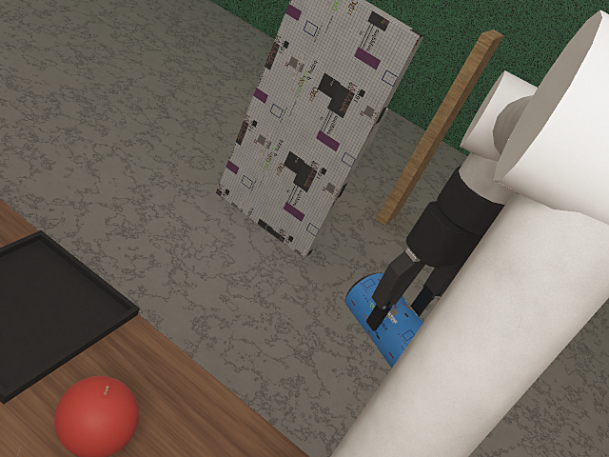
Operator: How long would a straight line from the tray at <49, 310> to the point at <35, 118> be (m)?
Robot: 2.0 m
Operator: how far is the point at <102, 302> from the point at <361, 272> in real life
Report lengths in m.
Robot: 1.9 m
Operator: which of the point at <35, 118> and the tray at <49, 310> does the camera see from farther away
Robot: the point at <35, 118>
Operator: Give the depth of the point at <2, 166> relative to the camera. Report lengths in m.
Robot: 2.3 m
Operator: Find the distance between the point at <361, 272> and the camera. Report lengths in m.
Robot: 2.6 m
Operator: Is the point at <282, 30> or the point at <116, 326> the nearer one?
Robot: the point at <116, 326>
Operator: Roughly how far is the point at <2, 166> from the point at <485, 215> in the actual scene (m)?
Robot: 2.0 m
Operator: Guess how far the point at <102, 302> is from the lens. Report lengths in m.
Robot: 0.8 m
